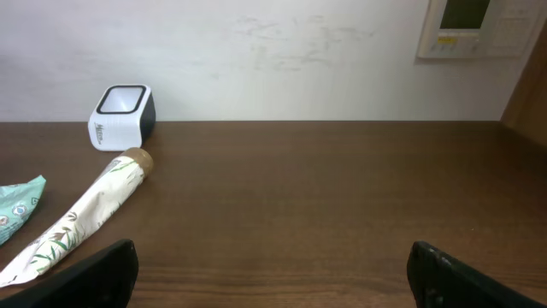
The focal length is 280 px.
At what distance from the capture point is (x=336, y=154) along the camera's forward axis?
1.640 ft

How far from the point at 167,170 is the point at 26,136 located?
1.120 ft

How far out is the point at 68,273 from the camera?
68 mm

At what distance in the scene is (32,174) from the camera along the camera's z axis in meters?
0.434

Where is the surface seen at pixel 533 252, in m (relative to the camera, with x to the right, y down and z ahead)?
(0.296, 0.113, 0.311)

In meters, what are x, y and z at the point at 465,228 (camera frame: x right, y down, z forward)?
(0.243, 0.094, 0.343)

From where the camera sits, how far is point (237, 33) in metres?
0.551

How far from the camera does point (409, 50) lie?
572 millimetres

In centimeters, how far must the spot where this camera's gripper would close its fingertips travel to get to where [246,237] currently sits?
24.0

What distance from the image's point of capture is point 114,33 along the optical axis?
1.775 feet

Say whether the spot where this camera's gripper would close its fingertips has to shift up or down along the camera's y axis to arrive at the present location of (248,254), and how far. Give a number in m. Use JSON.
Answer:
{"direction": "down", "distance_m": 0.076}

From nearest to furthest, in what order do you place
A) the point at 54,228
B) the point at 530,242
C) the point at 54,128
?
1. the point at 54,228
2. the point at 530,242
3. the point at 54,128

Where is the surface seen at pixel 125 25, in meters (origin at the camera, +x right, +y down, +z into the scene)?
(-0.284, -0.249, 0.535)

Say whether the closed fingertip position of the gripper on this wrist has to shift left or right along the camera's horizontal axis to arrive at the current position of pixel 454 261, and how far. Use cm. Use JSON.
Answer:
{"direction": "right", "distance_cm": 5.1}

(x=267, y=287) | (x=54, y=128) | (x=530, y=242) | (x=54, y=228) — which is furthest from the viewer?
(x=54, y=128)

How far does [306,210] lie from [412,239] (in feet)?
0.427

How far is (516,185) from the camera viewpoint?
1.398 feet

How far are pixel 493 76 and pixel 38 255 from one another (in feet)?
2.747

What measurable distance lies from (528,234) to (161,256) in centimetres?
43.3

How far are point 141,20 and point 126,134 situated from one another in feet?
0.745

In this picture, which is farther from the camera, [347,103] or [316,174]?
[347,103]

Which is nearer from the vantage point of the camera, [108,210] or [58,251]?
[58,251]

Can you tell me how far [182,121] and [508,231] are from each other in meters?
0.599

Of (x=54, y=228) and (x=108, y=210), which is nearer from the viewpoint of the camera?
(x=54, y=228)

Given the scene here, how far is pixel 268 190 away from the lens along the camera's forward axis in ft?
1.329

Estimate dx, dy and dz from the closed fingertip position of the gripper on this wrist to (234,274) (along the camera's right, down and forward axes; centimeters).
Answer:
(-3.7, 8.8, 18.7)

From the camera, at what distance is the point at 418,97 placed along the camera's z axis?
0.622 meters
